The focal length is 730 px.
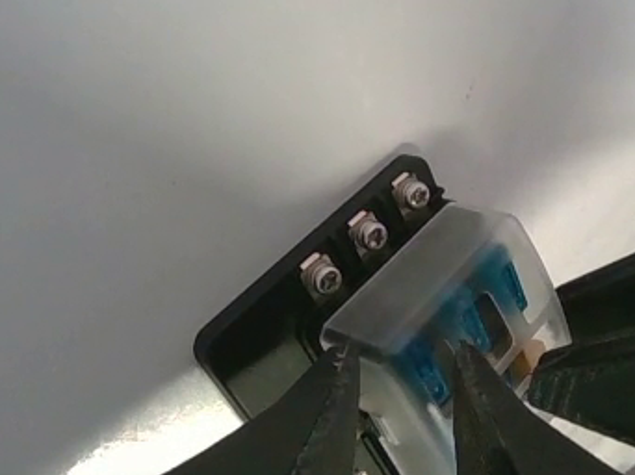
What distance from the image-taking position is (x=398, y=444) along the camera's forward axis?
15.9cm

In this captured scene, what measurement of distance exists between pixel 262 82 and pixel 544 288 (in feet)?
0.265

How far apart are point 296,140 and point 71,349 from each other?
0.190 feet

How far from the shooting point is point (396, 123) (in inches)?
6.51

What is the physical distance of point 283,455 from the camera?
88 millimetres

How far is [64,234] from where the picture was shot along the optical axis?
0.413 ft

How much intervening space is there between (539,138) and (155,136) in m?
0.112

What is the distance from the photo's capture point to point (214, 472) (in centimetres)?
8.3

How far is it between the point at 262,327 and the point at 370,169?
0.043 metres

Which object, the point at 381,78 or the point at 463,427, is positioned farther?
the point at 381,78

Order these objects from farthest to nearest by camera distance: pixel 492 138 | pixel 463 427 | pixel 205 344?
pixel 492 138
pixel 205 344
pixel 463 427

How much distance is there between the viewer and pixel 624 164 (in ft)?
0.748

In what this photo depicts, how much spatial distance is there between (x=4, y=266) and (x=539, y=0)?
14.3 centimetres

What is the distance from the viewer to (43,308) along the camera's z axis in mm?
126

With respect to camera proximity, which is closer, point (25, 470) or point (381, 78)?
point (25, 470)

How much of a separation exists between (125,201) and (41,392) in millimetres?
35

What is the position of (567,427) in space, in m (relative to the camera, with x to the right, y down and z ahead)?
(0.085, 0.065, 0.238)

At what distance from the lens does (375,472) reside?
0.567 ft

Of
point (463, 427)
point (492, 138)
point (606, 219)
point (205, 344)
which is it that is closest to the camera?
point (463, 427)

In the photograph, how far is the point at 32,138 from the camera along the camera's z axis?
12.1 centimetres

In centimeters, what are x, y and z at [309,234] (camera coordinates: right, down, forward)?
(-0.1, 0.0, 15.5)

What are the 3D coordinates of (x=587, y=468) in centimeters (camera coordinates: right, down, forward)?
(3.1, 2.7, 7.9)

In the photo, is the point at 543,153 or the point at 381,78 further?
the point at 543,153
